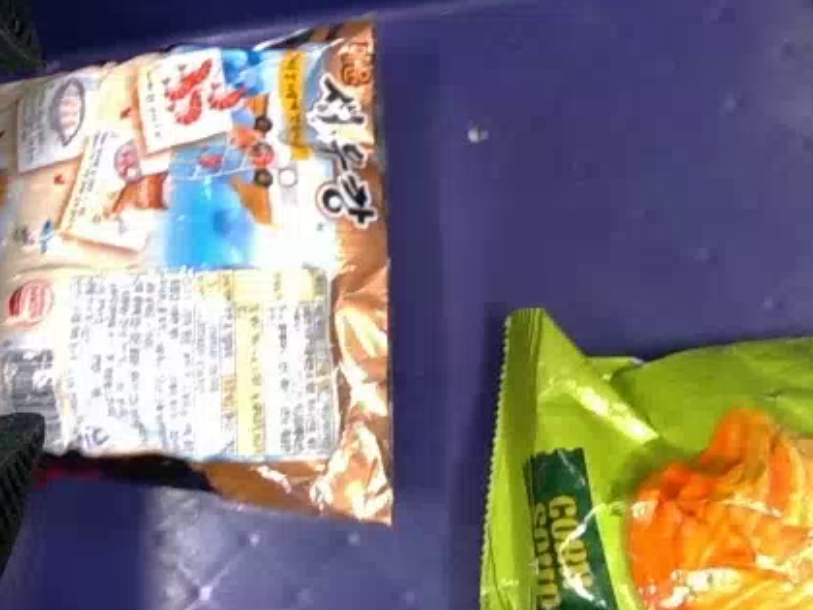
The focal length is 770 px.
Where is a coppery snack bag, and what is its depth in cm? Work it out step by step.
Location: (134, 250)
Opposite edges: (111, 456), (139, 58)
Span in the image = √((139 - 111)² + (456 - 58)²) = 399 px
Physical span ≈ 14.0 cm
Distance = focal length × physical span / span in the image = 770 × 14.0 / 399 = 27.0 cm
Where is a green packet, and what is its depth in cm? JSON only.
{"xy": [649, 527], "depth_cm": 20.4}
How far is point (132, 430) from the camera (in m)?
0.247
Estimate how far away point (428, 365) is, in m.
0.270
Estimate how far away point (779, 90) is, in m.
0.266
